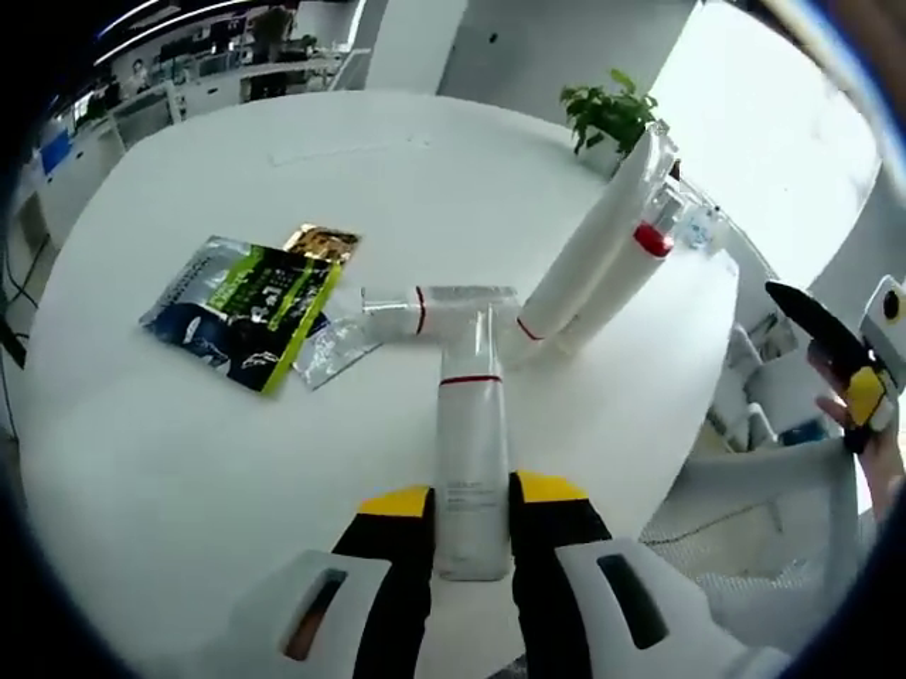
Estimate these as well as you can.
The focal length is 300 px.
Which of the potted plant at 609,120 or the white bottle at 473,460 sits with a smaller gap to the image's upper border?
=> The potted plant.
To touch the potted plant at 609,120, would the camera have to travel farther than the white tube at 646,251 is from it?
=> Yes.
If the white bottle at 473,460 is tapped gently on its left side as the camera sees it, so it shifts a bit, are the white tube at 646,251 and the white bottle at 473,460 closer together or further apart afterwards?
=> Closer together.
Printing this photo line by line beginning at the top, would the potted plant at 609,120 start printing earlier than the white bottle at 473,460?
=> Yes.
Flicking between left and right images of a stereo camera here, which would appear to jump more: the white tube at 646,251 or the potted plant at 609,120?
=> The white tube.
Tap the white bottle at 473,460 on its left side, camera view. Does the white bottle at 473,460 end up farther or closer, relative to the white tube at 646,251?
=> Closer.
